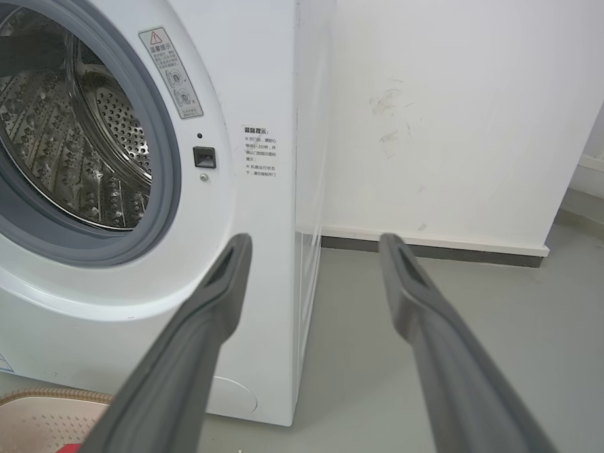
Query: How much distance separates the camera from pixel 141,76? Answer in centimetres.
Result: around 31.2 cm
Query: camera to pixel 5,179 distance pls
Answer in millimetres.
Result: around 473 mm
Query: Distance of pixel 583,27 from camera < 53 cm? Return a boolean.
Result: false
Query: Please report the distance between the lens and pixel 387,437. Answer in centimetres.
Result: around 54.9 cm
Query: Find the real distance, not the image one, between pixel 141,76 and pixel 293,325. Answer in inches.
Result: around 13.0 in
